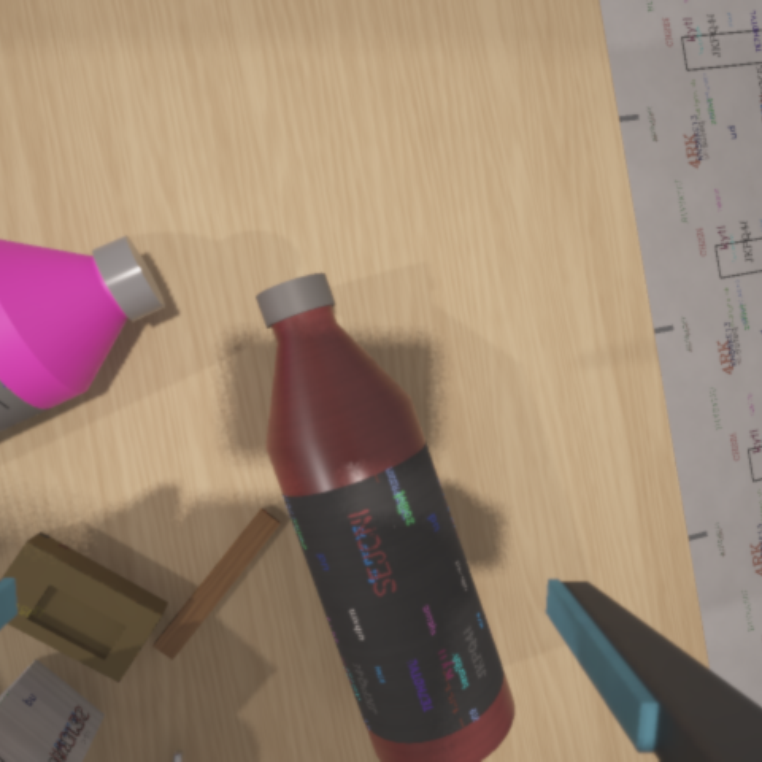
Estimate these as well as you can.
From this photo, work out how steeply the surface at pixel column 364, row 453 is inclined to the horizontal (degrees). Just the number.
4
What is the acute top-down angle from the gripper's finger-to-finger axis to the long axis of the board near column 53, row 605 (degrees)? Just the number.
32
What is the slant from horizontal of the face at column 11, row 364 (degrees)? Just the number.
32
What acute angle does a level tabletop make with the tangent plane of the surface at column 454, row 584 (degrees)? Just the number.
38
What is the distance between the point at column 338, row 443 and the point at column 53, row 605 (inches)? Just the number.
5.6
